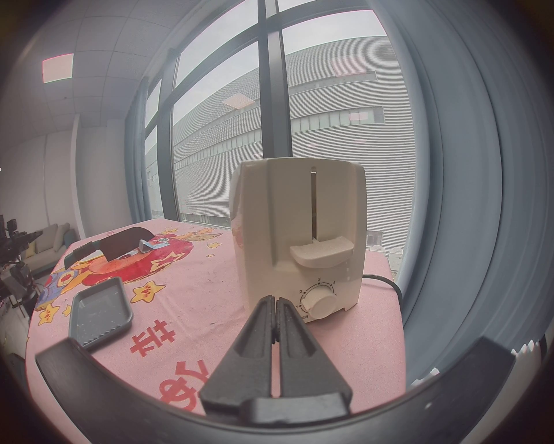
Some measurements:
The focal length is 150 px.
> How far into the scene is point (267, 228), counting from the camera (meters)?
Looks like 0.107 metres.
> Is point (374, 173) nearer to the camera than point (319, 154), or the other way round?
Closer: point (374, 173)
> dist point (267, 228) to point (319, 154) (meters)?
~0.593 metres
> Which has the larger depth value, point (333, 153) or point (224, 257)?
Point (333, 153) lies farther out.
> Is the distance from the camera to point (385, 268) smaller than the distance from the camera to point (266, 108)? Answer yes or no.
yes
